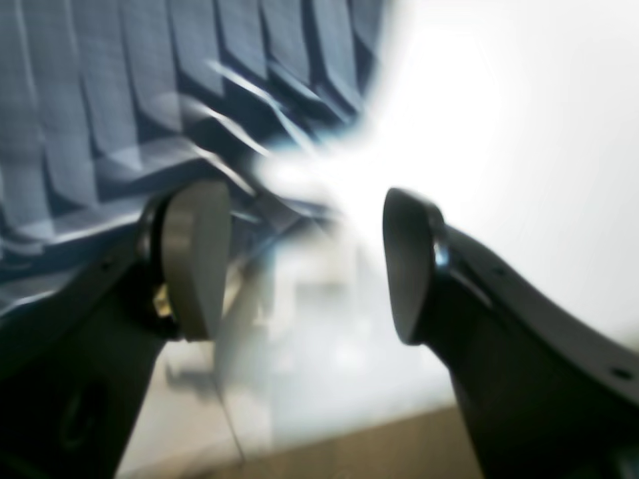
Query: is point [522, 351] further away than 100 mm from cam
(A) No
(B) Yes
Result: (A) No
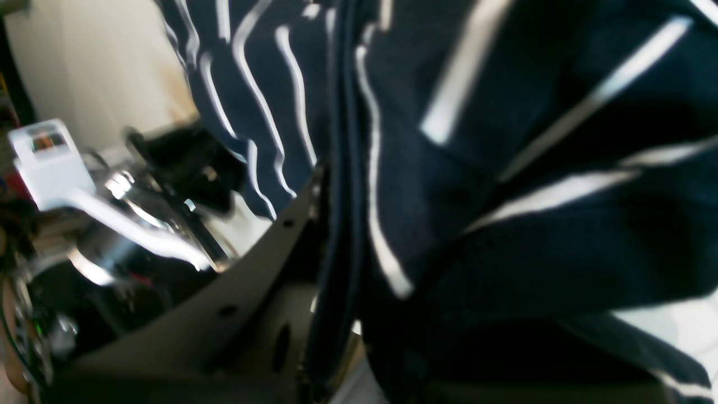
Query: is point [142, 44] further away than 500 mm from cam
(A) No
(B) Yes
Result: (A) No
